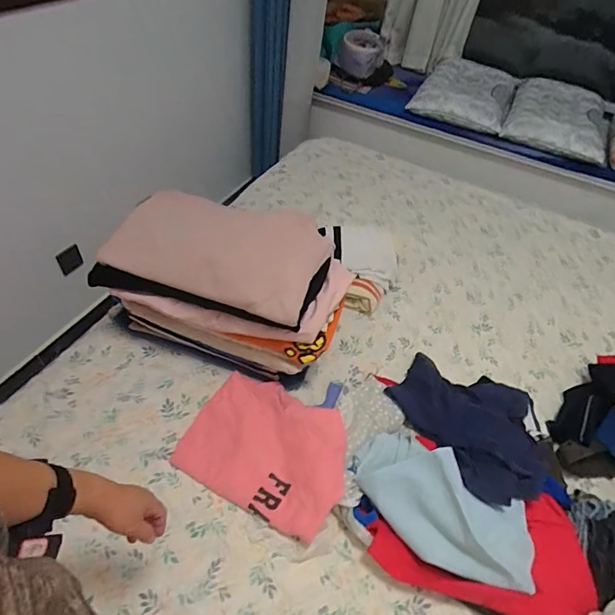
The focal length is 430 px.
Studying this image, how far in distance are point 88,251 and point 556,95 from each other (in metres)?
2.158

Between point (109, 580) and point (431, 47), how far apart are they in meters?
2.493

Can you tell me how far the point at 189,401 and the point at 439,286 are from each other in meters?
0.815

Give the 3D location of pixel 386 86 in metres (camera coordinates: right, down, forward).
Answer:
(0.386, -1.085, 2.123)

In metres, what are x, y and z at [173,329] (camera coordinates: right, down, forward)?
(-0.331, 0.055, 1.065)

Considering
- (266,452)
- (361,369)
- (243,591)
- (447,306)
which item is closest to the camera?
(243,591)

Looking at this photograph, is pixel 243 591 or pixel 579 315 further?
pixel 579 315

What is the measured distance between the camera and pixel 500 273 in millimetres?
1450

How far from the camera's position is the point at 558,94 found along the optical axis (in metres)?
2.044

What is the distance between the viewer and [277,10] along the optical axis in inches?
65.70

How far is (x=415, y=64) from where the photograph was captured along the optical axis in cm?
224.2

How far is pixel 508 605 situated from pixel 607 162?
1692mm

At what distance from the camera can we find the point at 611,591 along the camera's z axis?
74.2cm

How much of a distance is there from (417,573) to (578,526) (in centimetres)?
34.4

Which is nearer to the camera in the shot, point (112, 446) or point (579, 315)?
point (112, 446)

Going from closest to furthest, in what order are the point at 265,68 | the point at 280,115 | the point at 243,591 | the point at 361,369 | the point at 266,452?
the point at 243,591
the point at 266,452
the point at 361,369
the point at 265,68
the point at 280,115

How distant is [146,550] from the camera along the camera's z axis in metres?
0.819

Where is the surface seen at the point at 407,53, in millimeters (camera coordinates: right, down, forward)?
(531, -1345, 2286)

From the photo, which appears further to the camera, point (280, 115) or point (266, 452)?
point (280, 115)

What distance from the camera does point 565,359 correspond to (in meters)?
1.205

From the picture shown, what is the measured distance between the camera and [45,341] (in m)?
1.731

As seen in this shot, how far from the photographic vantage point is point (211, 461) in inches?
36.62

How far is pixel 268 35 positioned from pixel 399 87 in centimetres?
69.6
